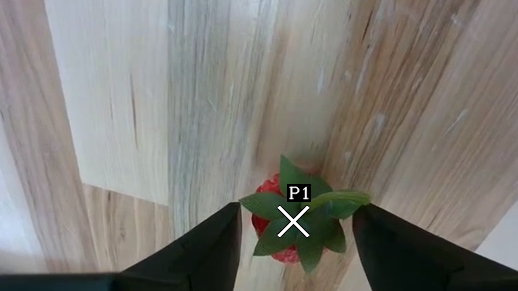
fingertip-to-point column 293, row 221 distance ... 0.01 m
